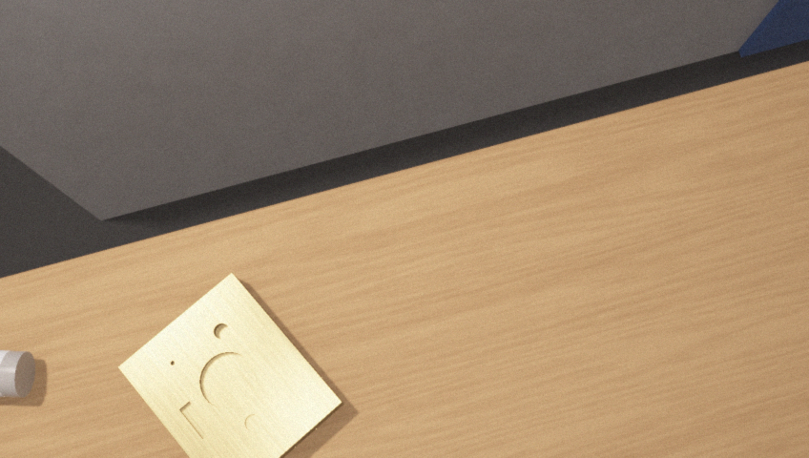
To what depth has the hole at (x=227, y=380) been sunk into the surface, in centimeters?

0.6

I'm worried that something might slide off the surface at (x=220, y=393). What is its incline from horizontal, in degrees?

0

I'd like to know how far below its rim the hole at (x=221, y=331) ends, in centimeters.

1.0

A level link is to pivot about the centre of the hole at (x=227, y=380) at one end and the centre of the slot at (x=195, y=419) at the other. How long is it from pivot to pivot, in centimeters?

4.5

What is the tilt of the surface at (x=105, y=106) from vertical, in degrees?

0

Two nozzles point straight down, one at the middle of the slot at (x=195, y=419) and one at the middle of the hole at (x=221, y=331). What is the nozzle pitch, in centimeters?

8.3

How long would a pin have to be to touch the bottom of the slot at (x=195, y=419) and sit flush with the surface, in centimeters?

0.5

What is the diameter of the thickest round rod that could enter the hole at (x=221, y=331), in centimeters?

1.5

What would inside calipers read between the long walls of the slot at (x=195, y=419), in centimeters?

1.2

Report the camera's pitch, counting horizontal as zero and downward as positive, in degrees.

75

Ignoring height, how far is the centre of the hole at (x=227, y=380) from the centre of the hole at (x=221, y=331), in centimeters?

4.6

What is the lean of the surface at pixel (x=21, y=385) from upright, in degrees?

0

